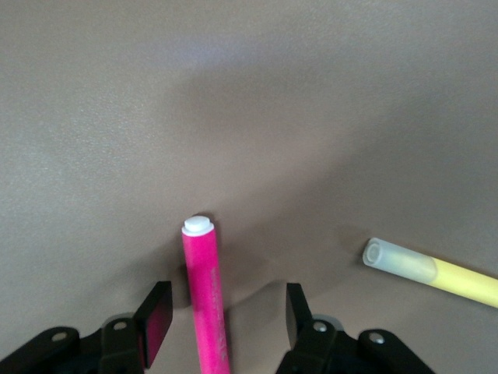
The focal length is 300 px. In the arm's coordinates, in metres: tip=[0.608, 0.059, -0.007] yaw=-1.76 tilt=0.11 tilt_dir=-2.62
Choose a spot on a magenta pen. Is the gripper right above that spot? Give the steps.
Magenta pen: pixel (204, 295)
Going straight down, the gripper lands at: (231, 297)
Offset right in the picture ≈ -0.013 m
Offset up in the picture ≈ 0.011 m
Picture right, in the arm's axes = (cos(yaw), sin(yaw)) = (cos(-1.76), sin(-1.76)) = (-0.188, -0.982)
Picture up, in the arm's axes = (-sin(yaw), cos(yaw)) = (0.982, -0.188)
Move = offset right * picture right + offset up * picture up = -0.013 * (-0.188, -0.982) + 0.011 * (0.982, -0.188) = (0.013, 0.011) m
Goal = tip + move = (0.608, 0.059) + (0.013, 0.011) = (0.621, 0.070) m
Distance to move = sqrt(0.013^2 + 0.011^2) = 0.017 m
Lined up (within 0.02 m)? 0.017 < 0.02, so yes
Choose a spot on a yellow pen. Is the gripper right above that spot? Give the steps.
Yellow pen: pixel (436, 273)
Going straight down, the gripper lands at: (231, 297)
Offset right in the picture ≈ 0.112 m
Offset up in the picture ≈ 0.012 m
Picture right, in the arm's axes = (cos(yaw), sin(yaw)) = (cos(-1.76), sin(-1.76)) = (-0.188, -0.982)
Picture up, in the arm's axes = (-sin(yaw), cos(yaw)) = (0.982, -0.188)
Move = offset right * picture right + offset up * picture up = 0.112 * (-0.188, -0.982) + 0.012 * (0.982, -0.188) = (-0.009, -0.112) m
Goal = tip + move = (0.608, 0.059) + (-0.009, -0.112) = (0.599, -0.053) m
Distance to move = sqrt((-0.009)^2 + (-0.112)^2) = 0.112 m
Lined up (within 0.02 m)? 0.112 >= 0.02, so no
